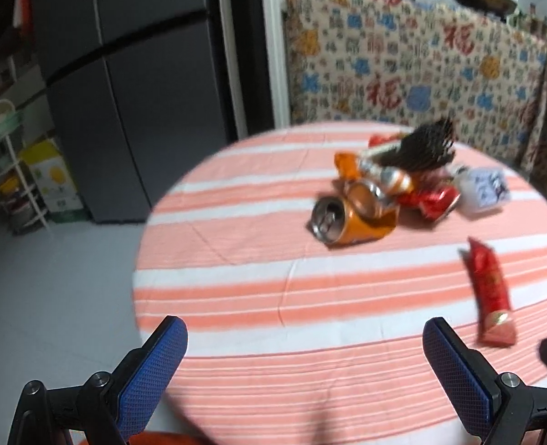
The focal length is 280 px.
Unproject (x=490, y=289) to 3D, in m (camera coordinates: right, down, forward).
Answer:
(0.204, 0.062, 0.207)

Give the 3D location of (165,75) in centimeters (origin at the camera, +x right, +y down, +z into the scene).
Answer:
(-34.0, -44.9, 74.5)

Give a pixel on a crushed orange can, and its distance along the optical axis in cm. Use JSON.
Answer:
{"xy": [351, 220], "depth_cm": 28.8}

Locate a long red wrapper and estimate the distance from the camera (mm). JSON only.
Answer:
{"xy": [490, 297], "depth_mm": 202}

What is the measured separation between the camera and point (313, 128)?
565 millimetres

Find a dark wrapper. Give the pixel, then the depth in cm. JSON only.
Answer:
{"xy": [424, 147], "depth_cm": 29.6}

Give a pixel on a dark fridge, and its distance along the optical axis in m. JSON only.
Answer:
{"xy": [137, 74], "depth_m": 0.742}

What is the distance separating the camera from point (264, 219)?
1.141ft

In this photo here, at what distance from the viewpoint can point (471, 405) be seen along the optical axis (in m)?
0.056

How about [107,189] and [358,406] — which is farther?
[107,189]

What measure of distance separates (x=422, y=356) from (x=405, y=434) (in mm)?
70

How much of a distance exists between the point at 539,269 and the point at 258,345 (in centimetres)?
34.0

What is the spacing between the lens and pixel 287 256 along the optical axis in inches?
11.79

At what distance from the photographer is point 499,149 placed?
2.654ft

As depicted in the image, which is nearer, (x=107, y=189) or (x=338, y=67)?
(x=338, y=67)

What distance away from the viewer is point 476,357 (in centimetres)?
6.7

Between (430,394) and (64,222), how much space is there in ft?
5.806

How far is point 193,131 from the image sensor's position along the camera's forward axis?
2.846ft

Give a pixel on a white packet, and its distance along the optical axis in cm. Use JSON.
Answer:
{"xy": [486, 192], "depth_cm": 29.9}

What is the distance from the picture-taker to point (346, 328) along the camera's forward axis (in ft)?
0.745

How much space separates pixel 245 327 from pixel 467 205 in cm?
31.1

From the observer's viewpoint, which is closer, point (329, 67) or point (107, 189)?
point (329, 67)

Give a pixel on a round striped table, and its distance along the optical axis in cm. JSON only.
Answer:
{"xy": [260, 284], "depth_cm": 27.5}
